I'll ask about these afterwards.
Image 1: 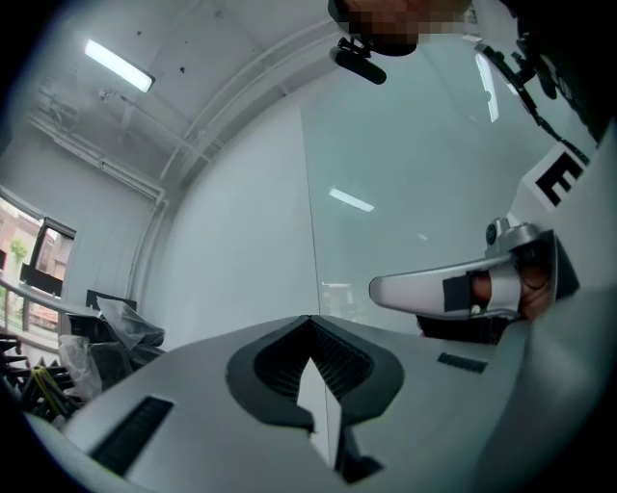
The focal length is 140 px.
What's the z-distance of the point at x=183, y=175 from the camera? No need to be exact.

2.3 m

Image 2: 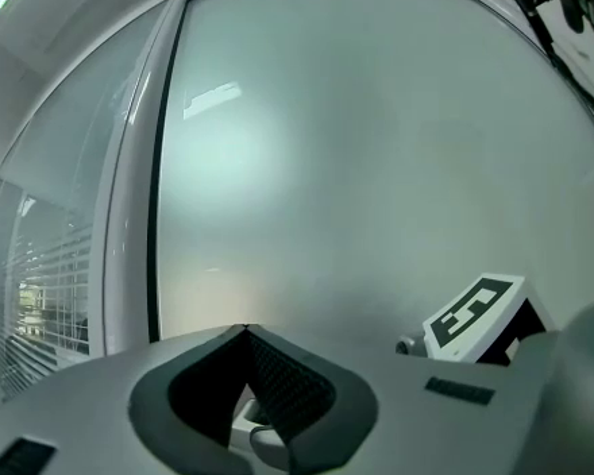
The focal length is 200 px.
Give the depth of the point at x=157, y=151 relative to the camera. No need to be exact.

0.2 m

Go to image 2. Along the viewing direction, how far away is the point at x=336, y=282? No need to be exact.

0.2 m

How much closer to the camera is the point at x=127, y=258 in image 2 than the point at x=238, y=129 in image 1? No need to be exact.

1.8 m

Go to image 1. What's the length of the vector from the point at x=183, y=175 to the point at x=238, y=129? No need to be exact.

1.6 m

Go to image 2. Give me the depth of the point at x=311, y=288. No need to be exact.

0.2 m

